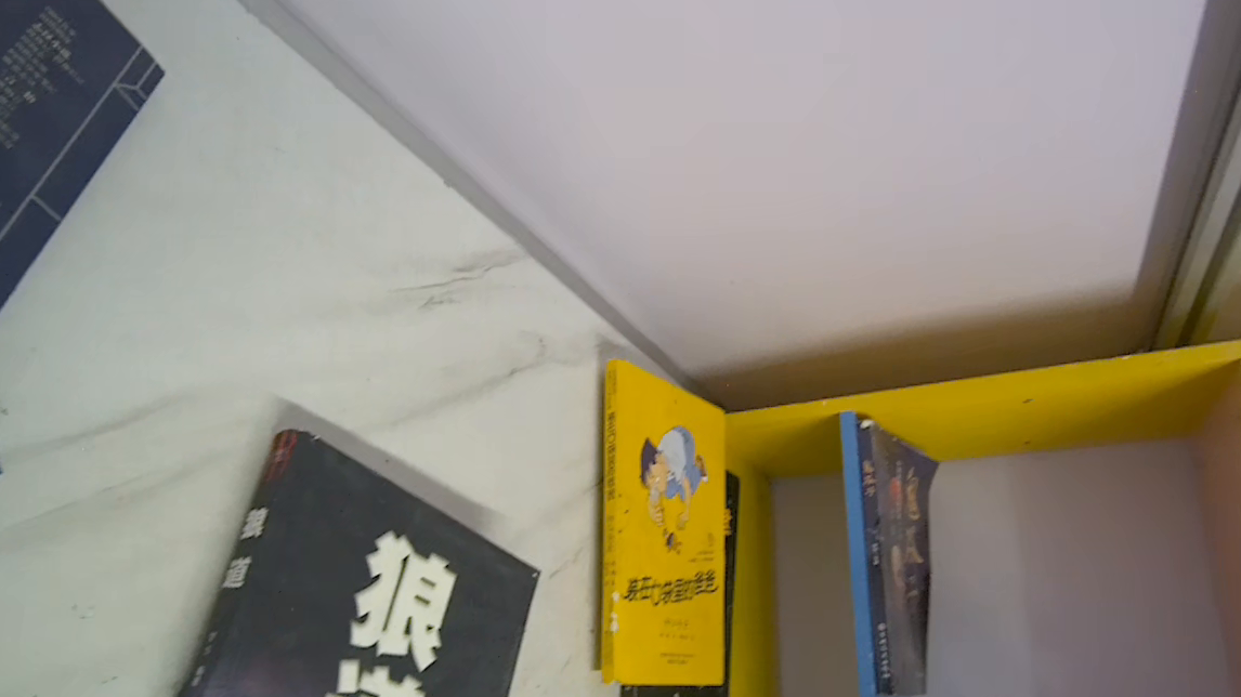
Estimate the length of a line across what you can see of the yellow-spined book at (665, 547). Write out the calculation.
True span ≈ 20.8 cm
Opposite edges: (664, 684), (668, 383)
Span in pixels = √((668 − 664)² + (684 − 383)²) = 301 px
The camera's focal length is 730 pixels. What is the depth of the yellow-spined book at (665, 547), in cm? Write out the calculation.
Distance from the camera = focal length × true span / span in pixels = 730 × 20.8 / 301 = 50.4 cm
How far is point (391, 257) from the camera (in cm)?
35.9
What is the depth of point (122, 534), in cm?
23.7
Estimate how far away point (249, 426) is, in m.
0.281
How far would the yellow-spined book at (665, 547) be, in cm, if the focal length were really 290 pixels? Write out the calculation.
Distance from the camera = focal length × true span / span in pixels = 290 × 20.8 / 301 = 20.0 cm
